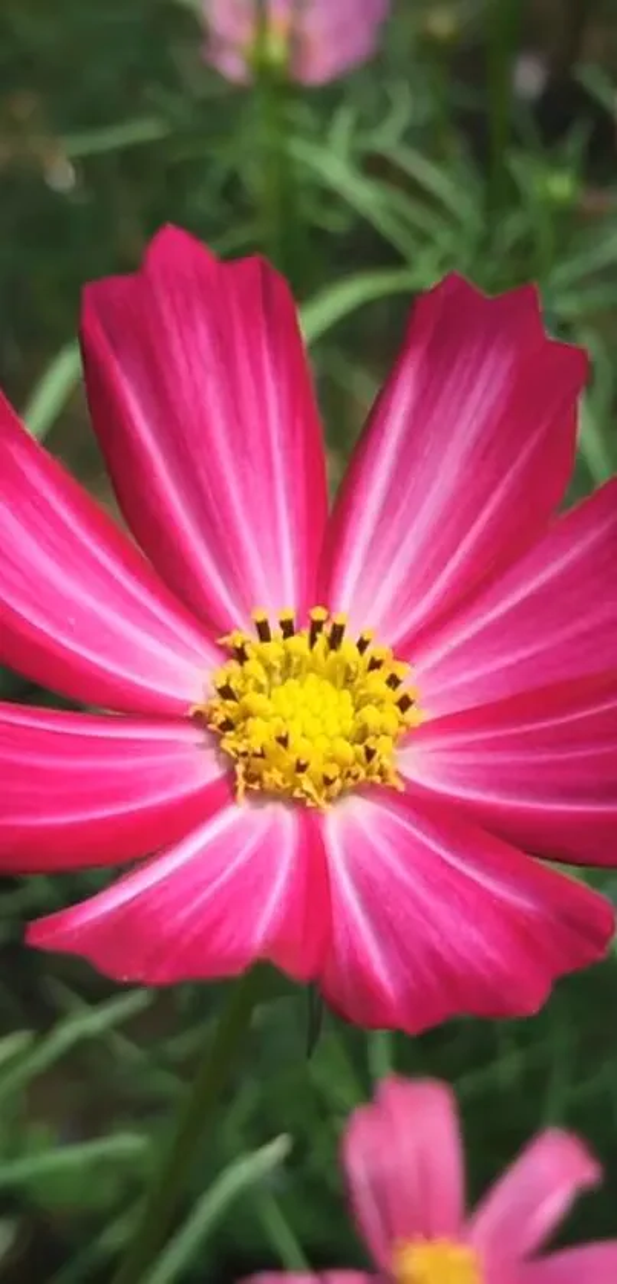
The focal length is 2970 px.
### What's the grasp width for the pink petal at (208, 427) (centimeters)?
Approximately 1.7 centimeters.

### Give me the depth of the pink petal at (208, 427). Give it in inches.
I'd say 9.2 inches.

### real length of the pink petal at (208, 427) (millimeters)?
Roughly 31 millimeters at its longest.

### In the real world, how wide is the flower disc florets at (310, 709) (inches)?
It measures about 0.6 inches.

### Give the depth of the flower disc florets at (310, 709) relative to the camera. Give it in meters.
The depth is 0.230 meters.

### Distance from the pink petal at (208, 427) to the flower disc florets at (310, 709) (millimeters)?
approx 24 millimeters

